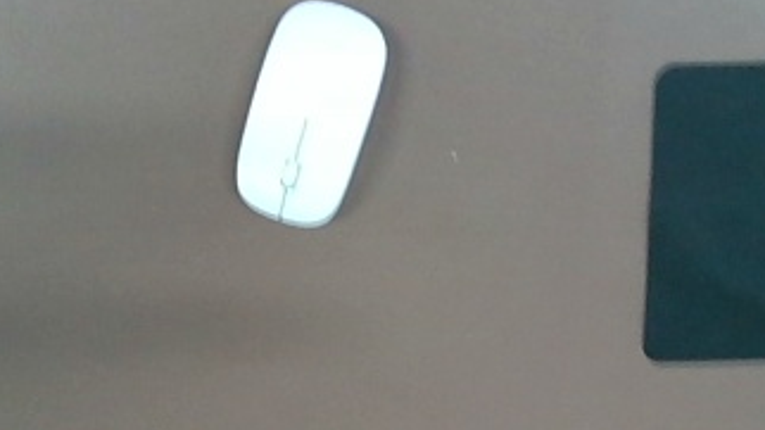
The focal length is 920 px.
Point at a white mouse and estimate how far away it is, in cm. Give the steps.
Pixel: (324, 62)
Edge pixels: (274, 219), (344, 7)
Span in pixels = √((344 − 274)² + (219 − 7)²) = 223 px
True span ≈ 11.3 cm
Distance = focal length × true span / span in pixels = 920 × 11.3 / 223 = 46.6 cm
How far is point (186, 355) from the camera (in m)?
0.51
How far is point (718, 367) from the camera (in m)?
0.51
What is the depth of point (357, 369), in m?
0.51
